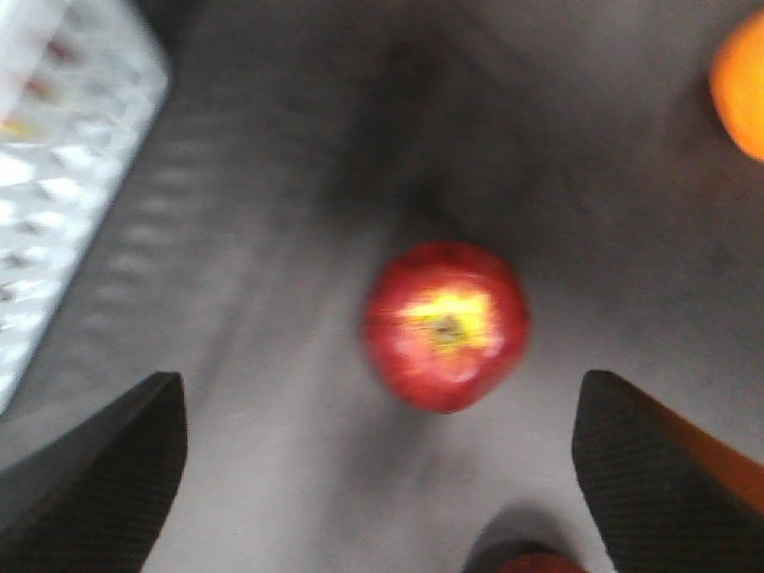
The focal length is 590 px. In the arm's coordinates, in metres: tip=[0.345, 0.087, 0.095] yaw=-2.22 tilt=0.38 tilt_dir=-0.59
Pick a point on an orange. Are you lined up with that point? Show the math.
Orange: pixel (738, 62)
Where the gripper would land: (386, 340)
Offset right in the image ≈ 0.168 m
Offset up in the image ≈ 0.135 m
Image right, in the arm's axes = (cos(yaw), sin(yaw)) = (cos(-2.22), sin(-2.22)) = (-0.605, -0.797)
Image up, in the arm's axes = (-sin(yaw), cos(yaw)) = (0.797, -0.605)
Move = offset right × image right + offset up × image up = 0.168 × (-0.605, -0.797) + 0.135 × (0.797, -0.605) = (0.006, -0.216) m
New position = tip + move = (0.345, 0.087) + (0.006, -0.216) = (0.351, -0.129) m
Distance to move = √(0.006² + (-0.216)²) = 0.216 m
Lined up (within 0.02 m)? 0.216 ≥ 0.02, so no
